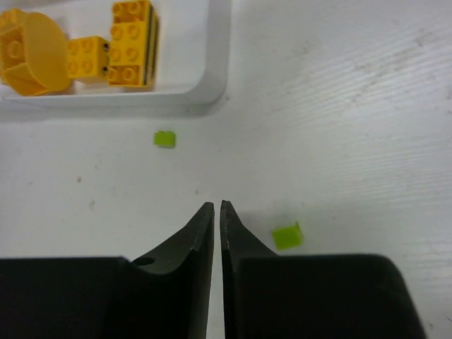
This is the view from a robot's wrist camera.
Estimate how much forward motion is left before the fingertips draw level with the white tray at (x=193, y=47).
About 12.4 centimetres, forward only.
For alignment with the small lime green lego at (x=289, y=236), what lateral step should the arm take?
Something like 4.4 centimetres to the right.
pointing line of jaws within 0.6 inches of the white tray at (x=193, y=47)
No.
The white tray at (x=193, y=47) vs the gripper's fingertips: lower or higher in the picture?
In the picture, the white tray at (x=193, y=47) appears higher than the gripper's fingertips.
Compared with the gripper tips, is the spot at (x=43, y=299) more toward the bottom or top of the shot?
The spot at (x=43, y=299) is closer to the bottom edge than the gripper tips.
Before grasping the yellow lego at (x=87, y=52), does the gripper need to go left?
Yes.
